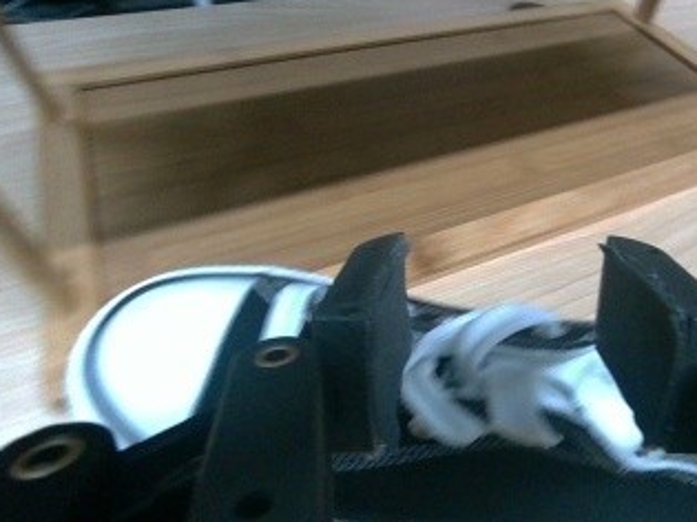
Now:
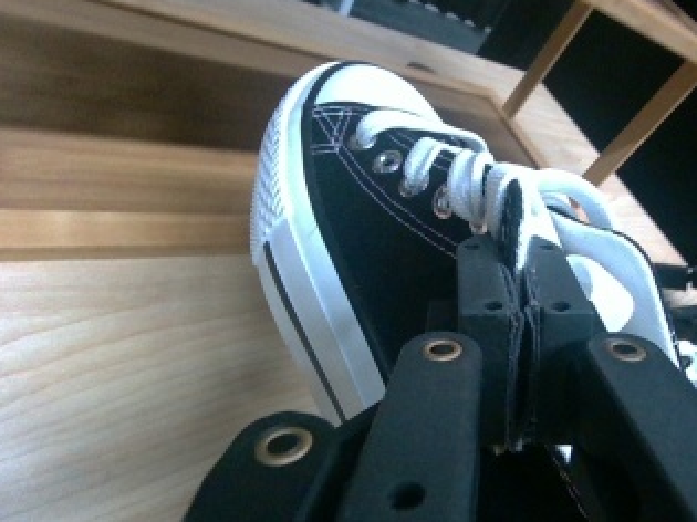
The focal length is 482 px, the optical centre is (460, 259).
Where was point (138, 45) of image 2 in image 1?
[236, 101]
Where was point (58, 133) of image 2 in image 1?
[186, 222]
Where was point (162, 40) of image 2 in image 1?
[257, 87]
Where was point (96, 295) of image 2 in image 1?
hidden
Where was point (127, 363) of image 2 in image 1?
hidden
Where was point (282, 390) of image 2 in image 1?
hidden
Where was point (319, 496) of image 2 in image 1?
on the gripper
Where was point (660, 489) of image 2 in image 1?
on the gripper
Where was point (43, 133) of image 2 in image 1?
[174, 227]
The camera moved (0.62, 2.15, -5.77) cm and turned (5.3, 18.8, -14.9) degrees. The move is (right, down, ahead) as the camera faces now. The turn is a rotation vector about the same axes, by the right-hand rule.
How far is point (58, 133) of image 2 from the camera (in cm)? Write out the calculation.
In image 1: (186, 222)
Lens distortion: small
Without the rotation = (186, 222) rotated by (-5.3, -18.8, 14.9) degrees = (-54, 149)
Disparity in x = -54 − 58 = -112 px
Pixels from centre = -54 − 460 = -514 px
Depth = (focal length × move right − pixels from centre × move ahead) ÷ disparity = (482 × 0.62 − (-514) × (-5.77)) ÷ (-112) = (298.84 − 2965.78) ÷ (-112) = -2666.94 ÷ (-112) = 23.8 cm
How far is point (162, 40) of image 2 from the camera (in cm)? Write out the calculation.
In image 1: (257, 87)
Lens distortion: small
Without the rotation = (257, 87) rotated by (-5.3, -18.8, 14.9) degrees = (107, 30)
Disparity in x = 107 − 162 = -55 px
Pixels from centre = 107 − 460 = -353 px
Depth = (focal length × move right − pixels from centre × move ahead) ÷ disparity = (482 × 0.62 − (-353) × (-5.77)) ÷ (-55) = (298.84 − 2036.81) ÷ (-55) = -1737.97 ÷ (-55) = 31.6 cm
